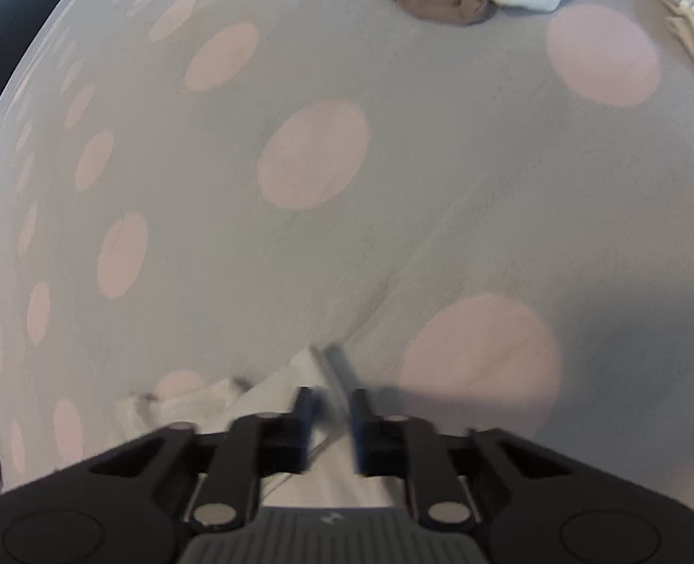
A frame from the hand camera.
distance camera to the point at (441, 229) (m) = 0.18
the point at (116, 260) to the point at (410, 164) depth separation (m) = 0.09
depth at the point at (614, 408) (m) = 0.13
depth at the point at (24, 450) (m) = 0.33
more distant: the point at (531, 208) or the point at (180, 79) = point at (180, 79)
